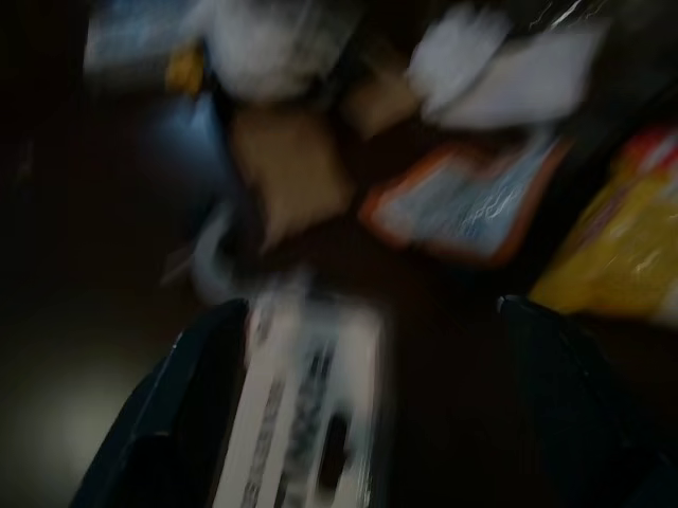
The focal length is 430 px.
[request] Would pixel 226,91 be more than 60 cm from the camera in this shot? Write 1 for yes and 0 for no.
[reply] 0
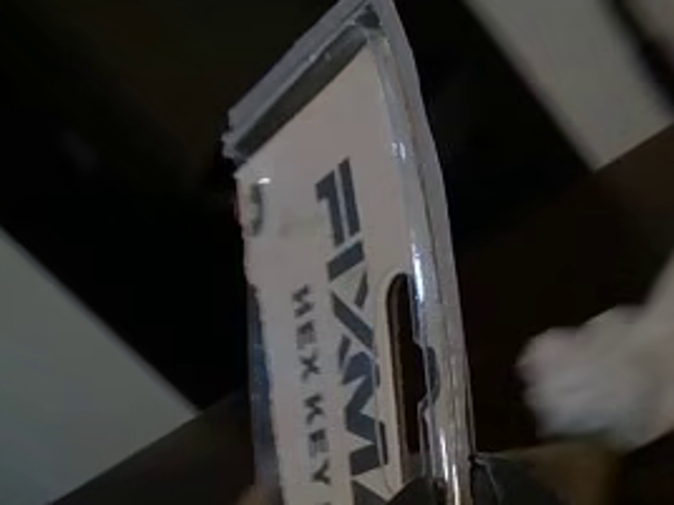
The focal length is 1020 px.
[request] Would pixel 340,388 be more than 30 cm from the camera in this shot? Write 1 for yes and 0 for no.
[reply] 0
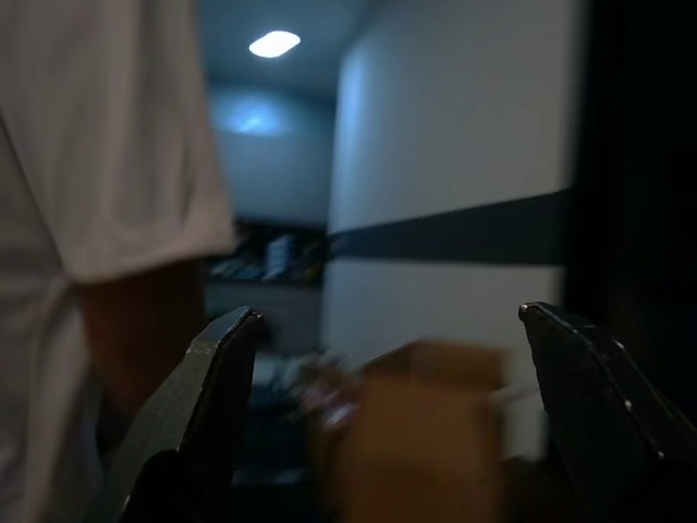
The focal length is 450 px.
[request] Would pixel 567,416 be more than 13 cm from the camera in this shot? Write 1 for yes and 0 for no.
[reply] 0
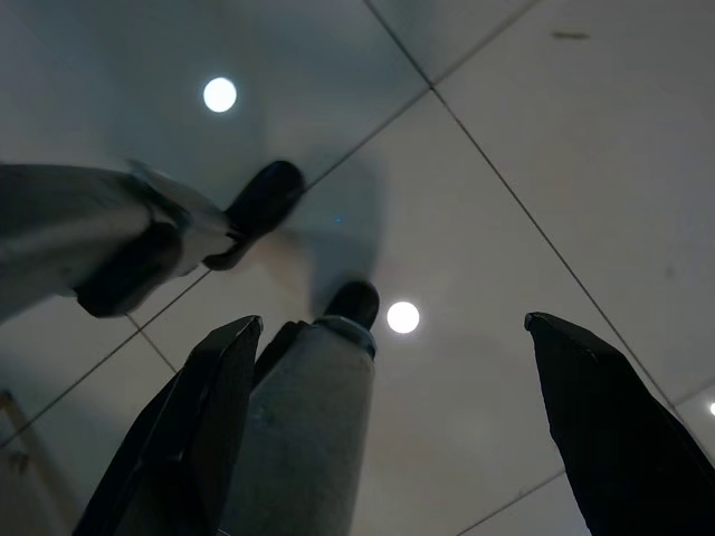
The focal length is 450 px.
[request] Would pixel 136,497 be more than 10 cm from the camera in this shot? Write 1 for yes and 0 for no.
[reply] 0
